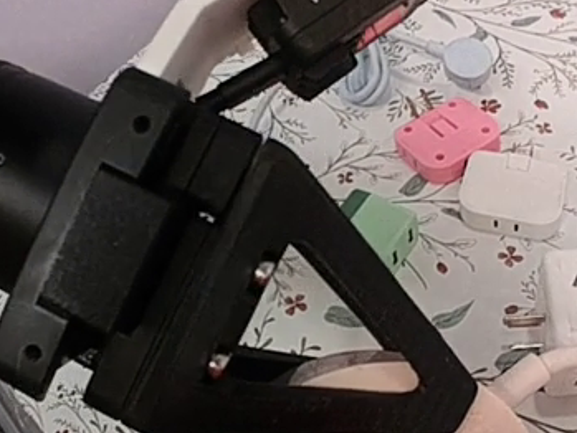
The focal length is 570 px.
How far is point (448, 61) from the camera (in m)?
0.361
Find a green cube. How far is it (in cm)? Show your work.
Location: (387, 225)
Edge pixels: (352, 192), (411, 250)
Size in pixels = √((411 − 352)² + (250 − 192)²) = 83 px
Physical size ≈ 5.0 cm
Distance = focal length × physical size ÷ size in pixels = 570 × 5.0 ÷ 83 = 34.3 cm
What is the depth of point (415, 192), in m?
0.354
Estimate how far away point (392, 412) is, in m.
0.129
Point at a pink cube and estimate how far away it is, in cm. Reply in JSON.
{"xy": [435, 142], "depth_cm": 35.0}
